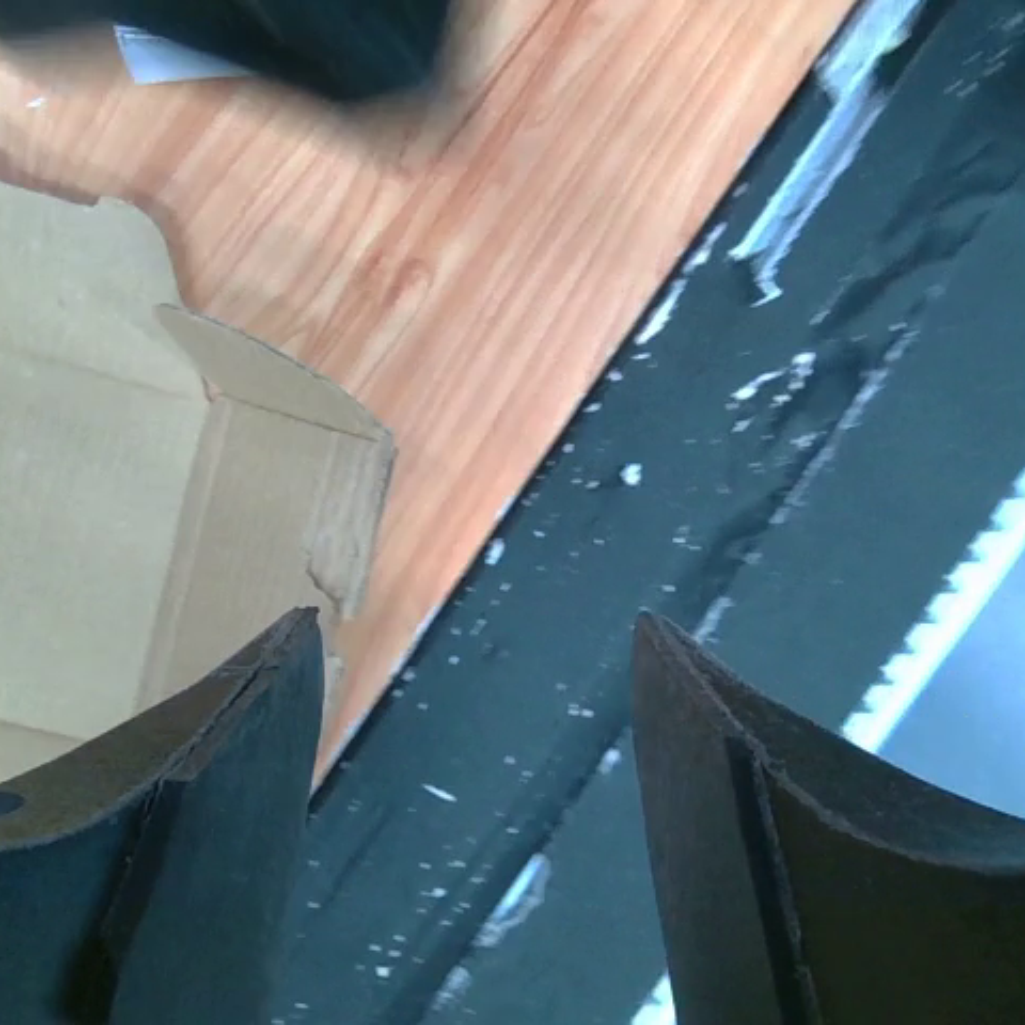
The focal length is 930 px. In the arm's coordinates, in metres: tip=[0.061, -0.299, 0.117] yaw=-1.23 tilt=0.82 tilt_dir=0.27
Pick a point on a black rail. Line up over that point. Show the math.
Black rail: at (759, 470)
Where the gripper would land: (445, 553)
Error right in the image ≈ 0.088 m
Error up in the image ≈ 0.024 m
Image right, in the arm's axes = (cos(yaw), sin(yaw)) = (cos(-1.23), sin(-1.23)) = (0.334, -0.942)
Image up, in the arm's axes = (-sin(yaw), cos(yaw)) = (0.942, 0.334)
Move = error right · image right + error up · image up = 0.088 · (0.334, -0.942) + 0.024 · (0.942, 0.334) = (0.052, -0.075) m
Target = tip + move = (0.061, -0.299) + (0.052, -0.075) = (0.113, -0.374) m
Length of the move = √(0.052² + (-0.075)²) = 0.091 m
Lined up before the move (within 0.02 m)? 0.091 ≥ 0.02, so no
